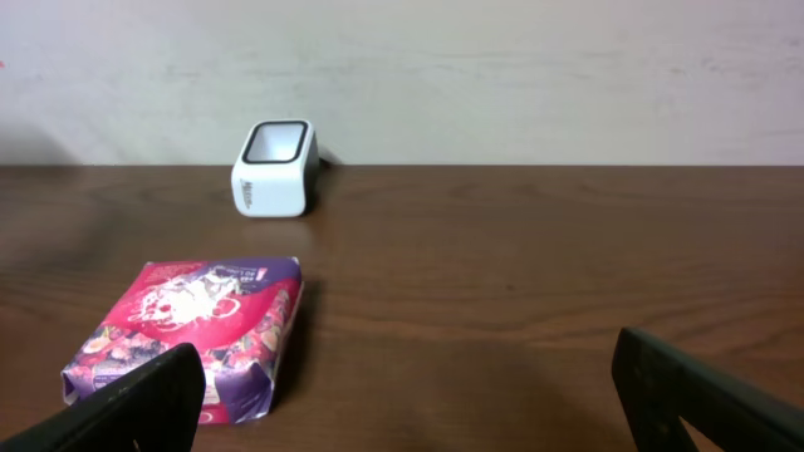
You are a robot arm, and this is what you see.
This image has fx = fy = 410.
Query: Measured only along the gripper's pointing direction, how far away from the fingertips is the pink-and-purple packet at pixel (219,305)?
Result: ~16.0 cm
Query: Exercise: find the lateral displacement from the fingertips to the pink-and-purple packet.
Result: left by 12.5 cm
